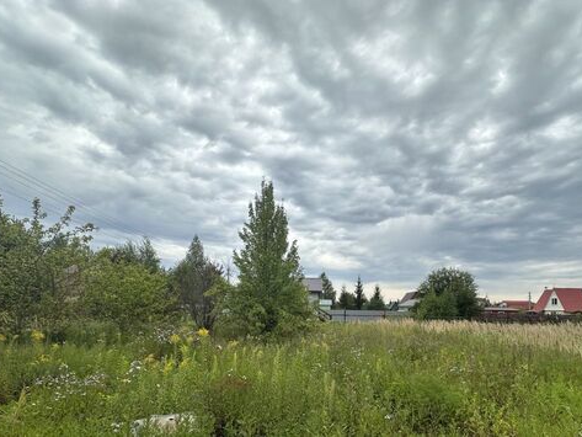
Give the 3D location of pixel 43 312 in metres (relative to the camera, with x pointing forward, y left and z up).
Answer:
(9.63, 5.31, -2.02)

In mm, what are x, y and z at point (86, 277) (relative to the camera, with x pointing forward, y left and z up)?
(10912, 5002, -1462)

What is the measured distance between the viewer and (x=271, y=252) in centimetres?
1197

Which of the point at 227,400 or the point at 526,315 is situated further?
the point at 526,315

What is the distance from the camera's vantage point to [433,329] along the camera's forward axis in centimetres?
1563

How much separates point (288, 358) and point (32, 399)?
3839mm

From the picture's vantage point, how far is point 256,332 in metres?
11.3

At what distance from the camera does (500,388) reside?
18.5 ft

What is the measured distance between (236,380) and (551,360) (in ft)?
21.3

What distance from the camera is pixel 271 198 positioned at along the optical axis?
12502mm

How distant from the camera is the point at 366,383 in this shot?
5315mm

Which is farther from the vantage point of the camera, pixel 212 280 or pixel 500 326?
pixel 212 280

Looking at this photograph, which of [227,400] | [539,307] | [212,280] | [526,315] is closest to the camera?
[227,400]

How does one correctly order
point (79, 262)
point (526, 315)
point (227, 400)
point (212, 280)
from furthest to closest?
point (526, 315)
point (212, 280)
point (79, 262)
point (227, 400)

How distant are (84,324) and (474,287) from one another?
31.1m

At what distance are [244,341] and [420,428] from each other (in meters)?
6.71

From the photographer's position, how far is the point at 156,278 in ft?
42.6

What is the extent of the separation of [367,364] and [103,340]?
5.57m

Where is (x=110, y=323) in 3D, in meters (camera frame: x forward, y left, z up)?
(11.81, 4.81, -2.81)

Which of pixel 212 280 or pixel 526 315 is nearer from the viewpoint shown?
pixel 212 280

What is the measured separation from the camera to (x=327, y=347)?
8.33m

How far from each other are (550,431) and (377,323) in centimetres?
1744

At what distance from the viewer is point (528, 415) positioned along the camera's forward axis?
15.4 feet
